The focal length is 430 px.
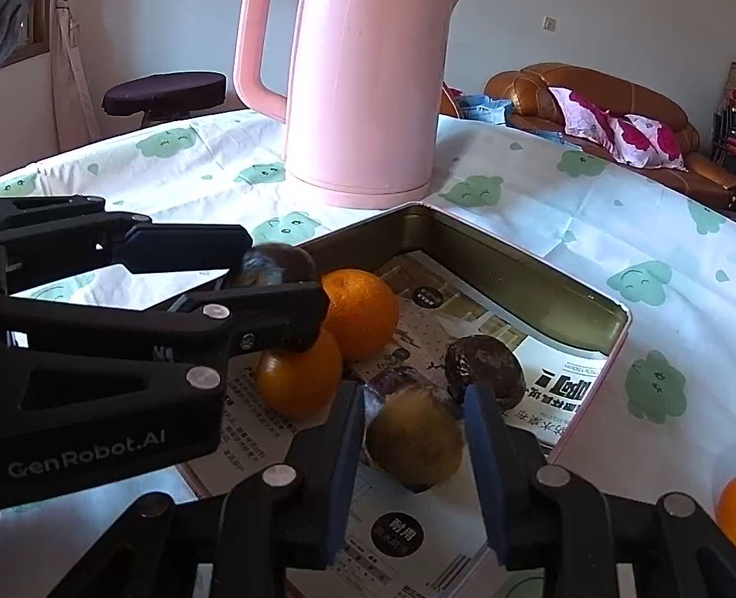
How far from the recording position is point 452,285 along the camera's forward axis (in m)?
0.26

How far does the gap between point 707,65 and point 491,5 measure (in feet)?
7.88

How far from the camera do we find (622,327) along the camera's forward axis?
0.618 feet

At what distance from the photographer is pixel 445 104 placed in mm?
1177

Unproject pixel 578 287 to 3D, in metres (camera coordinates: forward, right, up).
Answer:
(0.209, 0.112, 0.005)

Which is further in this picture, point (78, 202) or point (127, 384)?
point (78, 202)

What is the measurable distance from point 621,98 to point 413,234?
9.830 ft

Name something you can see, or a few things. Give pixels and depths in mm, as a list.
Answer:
- brownish-green fruit (416, 438): 107 mm

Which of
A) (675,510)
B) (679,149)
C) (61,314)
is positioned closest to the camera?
(675,510)

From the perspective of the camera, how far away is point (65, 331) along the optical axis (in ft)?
0.25

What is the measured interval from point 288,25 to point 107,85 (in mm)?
1066

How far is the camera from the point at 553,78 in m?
2.21

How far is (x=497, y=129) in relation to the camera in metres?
0.41

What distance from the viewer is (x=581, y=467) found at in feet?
0.55

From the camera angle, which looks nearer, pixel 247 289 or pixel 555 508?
pixel 555 508

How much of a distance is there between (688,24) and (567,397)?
4.07 metres

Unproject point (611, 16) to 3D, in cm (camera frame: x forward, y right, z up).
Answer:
(221.1, 170.9, 205.1)

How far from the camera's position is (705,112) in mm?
2812
